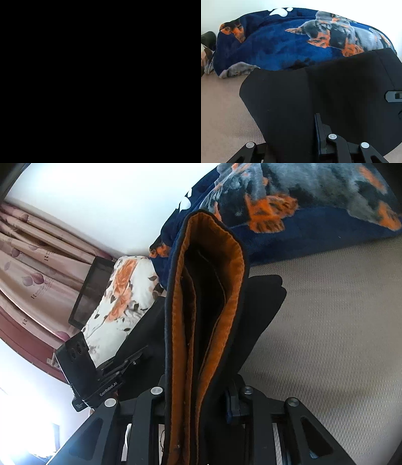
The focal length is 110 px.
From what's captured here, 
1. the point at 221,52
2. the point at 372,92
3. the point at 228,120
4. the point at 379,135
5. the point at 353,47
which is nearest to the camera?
the point at 379,135

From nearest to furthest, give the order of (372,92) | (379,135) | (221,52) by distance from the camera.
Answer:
(379,135) → (372,92) → (221,52)

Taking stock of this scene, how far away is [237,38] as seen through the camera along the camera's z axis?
0.248 meters

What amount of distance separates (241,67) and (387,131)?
1.116ft

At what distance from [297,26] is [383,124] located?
12.04 inches

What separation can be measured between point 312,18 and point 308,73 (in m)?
0.248

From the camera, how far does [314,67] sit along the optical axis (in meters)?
0.178

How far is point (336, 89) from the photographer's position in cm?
15.3

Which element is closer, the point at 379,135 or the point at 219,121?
the point at 379,135

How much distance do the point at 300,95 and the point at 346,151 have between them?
0.086 meters

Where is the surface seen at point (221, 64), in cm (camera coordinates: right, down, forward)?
(-22.2, -5.1, 23.4)

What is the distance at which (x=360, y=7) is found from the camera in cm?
33.8

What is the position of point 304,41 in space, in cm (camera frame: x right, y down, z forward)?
(0.6, -10.3, 26.5)

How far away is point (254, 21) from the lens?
0.281 metres

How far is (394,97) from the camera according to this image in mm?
132

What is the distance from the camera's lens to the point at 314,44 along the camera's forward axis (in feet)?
0.887

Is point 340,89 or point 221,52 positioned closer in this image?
point 340,89

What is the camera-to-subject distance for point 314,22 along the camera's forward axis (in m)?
0.295

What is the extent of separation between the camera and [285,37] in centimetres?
25.6

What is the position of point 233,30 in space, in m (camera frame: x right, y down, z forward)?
(-0.195, -0.150, 0.240)

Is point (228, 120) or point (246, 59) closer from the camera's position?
point (228, 120)

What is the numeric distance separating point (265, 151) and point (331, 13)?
452mm

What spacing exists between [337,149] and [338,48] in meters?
0.276
